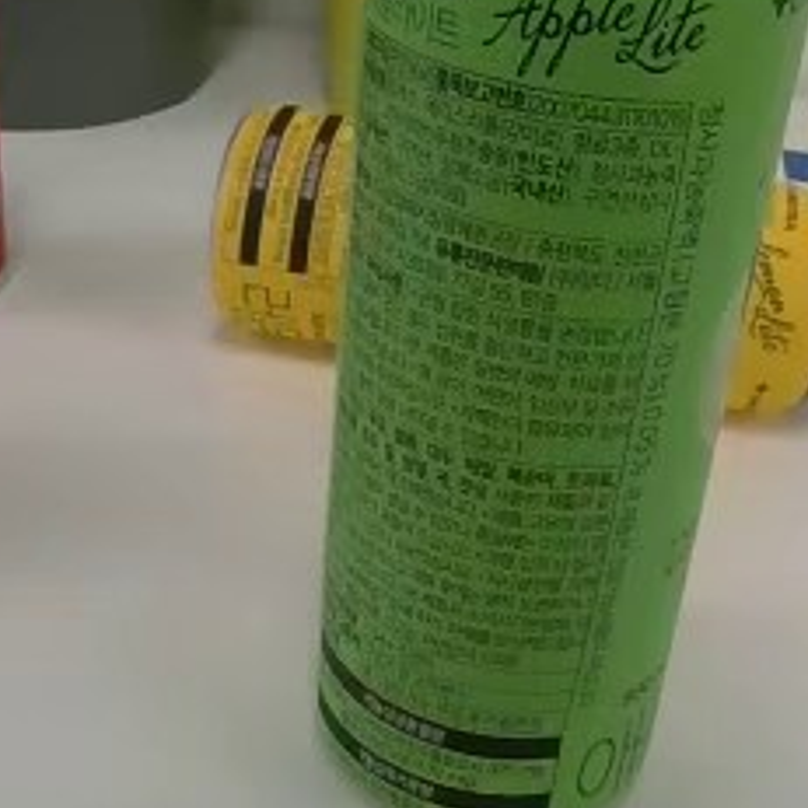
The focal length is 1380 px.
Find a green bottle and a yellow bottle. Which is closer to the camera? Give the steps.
Green bottle: at (589, 1), depth ≈ 16.7 cm
Yellow bottle: at (281, 211), depth ≈ 35.7 cm
Depths: 16.7 < 35.7
Answer: green bottle
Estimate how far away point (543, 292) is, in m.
0.185
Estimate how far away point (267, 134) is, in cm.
36.6
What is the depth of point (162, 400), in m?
0.358
